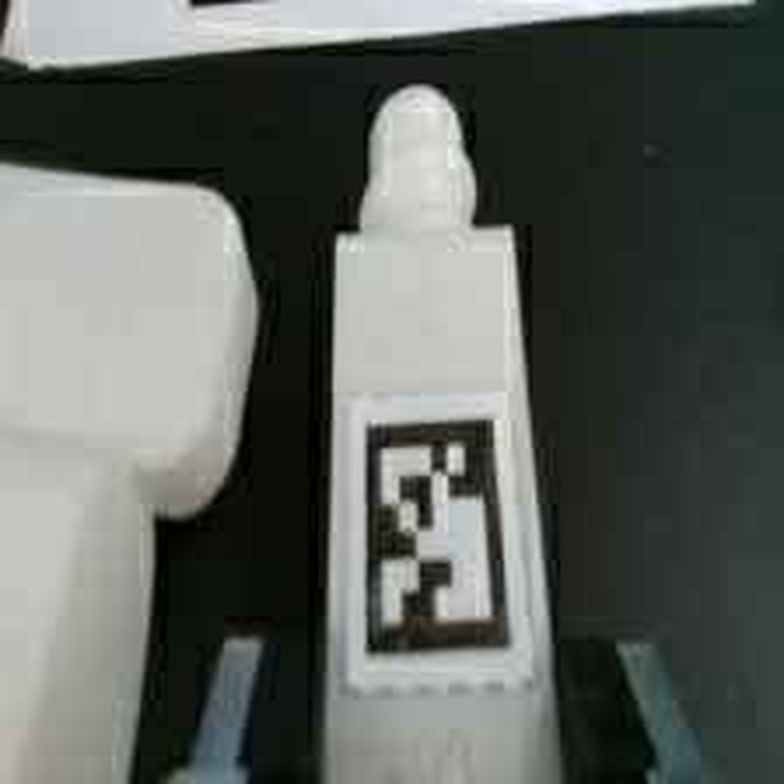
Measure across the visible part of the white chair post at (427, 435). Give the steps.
True size ≈ 2.7 cm
Edge pixels: (334, 435), (526, 435)
Size in the image = 526 - 334 = 192 px
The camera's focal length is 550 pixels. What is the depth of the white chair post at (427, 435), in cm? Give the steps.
Distance from the camera = focal length × true size / size in the image = 550 × 2.7 / 192 = 7.7 cm
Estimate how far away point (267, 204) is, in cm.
13.6
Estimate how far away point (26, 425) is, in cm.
9.5
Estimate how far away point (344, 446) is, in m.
0.08
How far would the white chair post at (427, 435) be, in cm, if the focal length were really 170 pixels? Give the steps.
Distance from the camera = focal length × true size / size in the image = 170 × 2.7 / 192 = 2.4 cm
